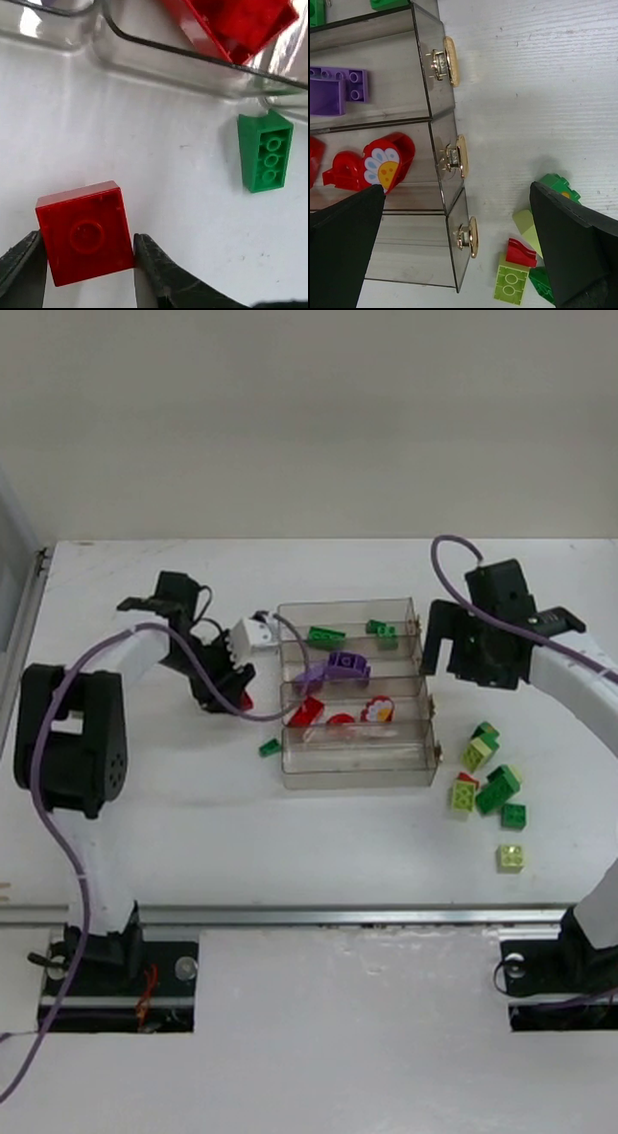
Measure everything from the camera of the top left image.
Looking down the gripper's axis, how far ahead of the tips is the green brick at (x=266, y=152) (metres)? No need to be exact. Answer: around 0.04 m
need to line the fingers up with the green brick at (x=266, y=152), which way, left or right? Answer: right
